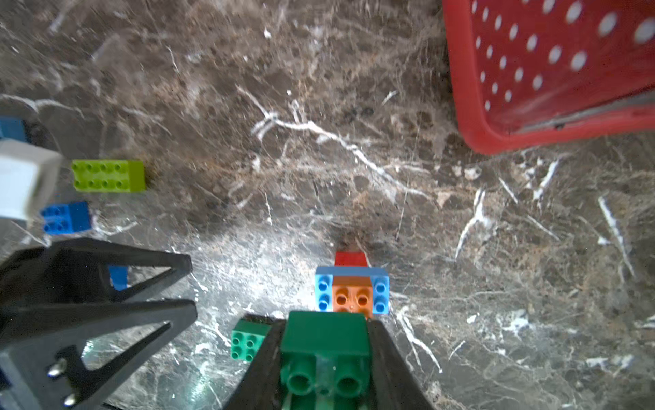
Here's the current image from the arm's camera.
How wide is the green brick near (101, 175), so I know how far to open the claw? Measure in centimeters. 3.1
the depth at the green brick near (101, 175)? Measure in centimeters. 24.4
